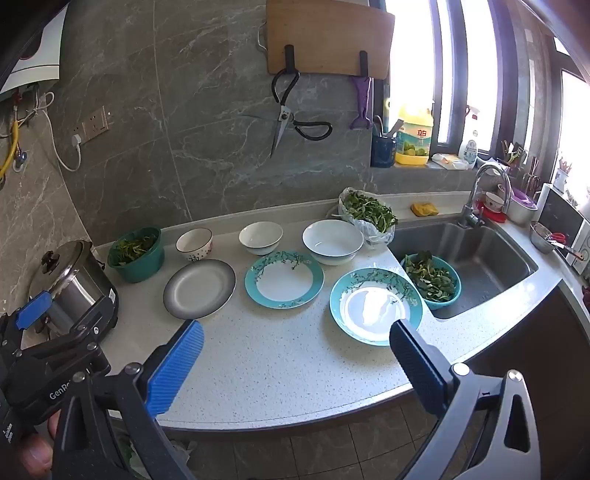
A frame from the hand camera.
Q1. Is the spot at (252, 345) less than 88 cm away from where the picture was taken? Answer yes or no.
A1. Yes.

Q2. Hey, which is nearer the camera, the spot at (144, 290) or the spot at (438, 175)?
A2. The spot at (144, 290).

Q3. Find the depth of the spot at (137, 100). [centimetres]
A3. 41.8 cm.

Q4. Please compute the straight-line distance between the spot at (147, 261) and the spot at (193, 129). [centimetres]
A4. 39.3 cm.

